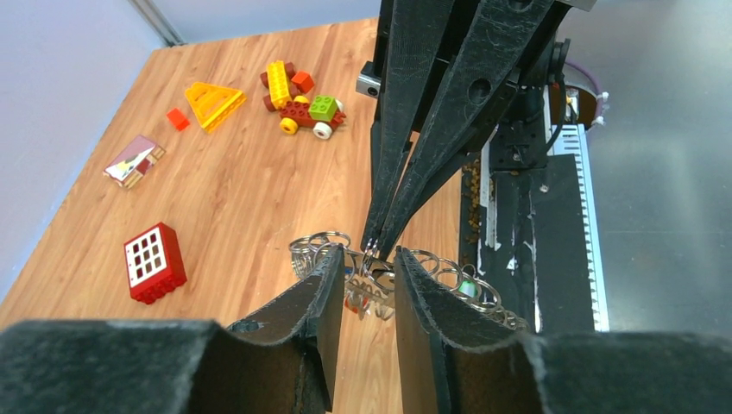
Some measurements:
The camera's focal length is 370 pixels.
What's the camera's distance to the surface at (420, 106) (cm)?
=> 15.0 centimeters
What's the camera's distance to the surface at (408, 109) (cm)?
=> 14.8 centimeters
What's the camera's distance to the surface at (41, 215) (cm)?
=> 64.5 centimeters
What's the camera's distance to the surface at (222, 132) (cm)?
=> 65.3 centimeters
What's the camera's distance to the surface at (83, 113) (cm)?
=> 70.9 centimeters
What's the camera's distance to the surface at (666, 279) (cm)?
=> 37.5 centimeters
